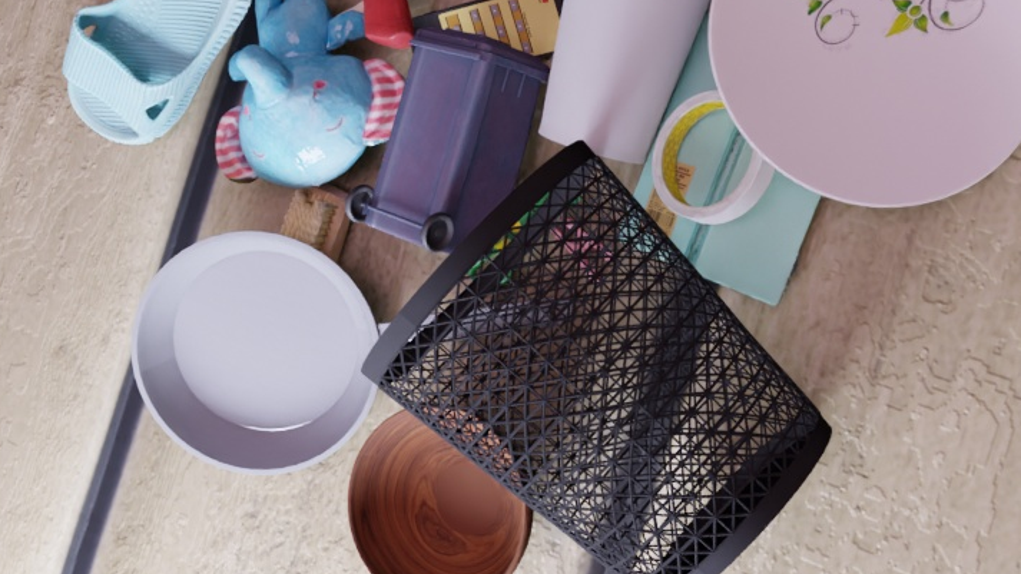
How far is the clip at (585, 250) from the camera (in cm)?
99.2
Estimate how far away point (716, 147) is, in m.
0.914
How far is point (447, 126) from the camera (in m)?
0.940
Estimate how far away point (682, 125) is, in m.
0.912
